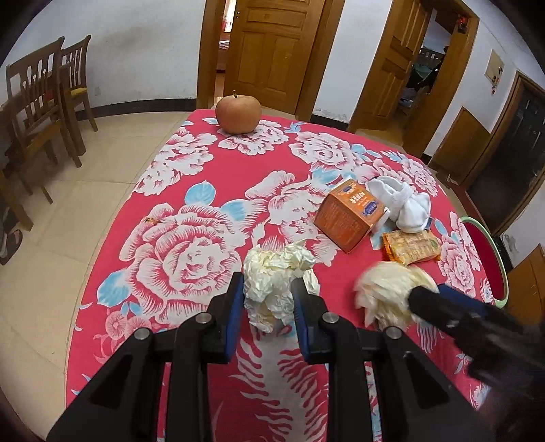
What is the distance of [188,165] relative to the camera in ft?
0.780

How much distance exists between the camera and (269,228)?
0.196m

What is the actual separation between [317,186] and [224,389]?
23.2 cm

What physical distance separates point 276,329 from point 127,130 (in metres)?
1.813

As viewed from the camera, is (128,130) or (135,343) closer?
(135,343)

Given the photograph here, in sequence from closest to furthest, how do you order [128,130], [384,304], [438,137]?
[384,304], [128,130], [438,137]

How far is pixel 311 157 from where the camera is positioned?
0.293 meters

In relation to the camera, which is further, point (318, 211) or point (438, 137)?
point (438, 137)

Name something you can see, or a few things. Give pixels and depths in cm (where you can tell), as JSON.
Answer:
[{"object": "crumpled paper wad", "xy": [278, 282]}, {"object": "tablecloth", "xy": [191, 245], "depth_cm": 17.0}, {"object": "red bin", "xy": [487, 258]}, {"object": "apple", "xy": [238, 114], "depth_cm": 26.7}]

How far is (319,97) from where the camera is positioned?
1457 mm

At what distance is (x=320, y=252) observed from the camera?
0.189 m

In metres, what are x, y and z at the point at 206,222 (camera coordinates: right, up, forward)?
(-0.058, 0.003, 0.188)

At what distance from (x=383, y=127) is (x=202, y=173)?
2.663 m

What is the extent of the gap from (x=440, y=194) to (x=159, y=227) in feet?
1.627

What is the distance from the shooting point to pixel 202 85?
1.371 metres

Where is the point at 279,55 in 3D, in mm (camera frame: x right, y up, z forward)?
(83, 1494, 1388)

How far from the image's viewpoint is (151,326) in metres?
0.119

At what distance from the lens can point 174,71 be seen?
4.049 ft
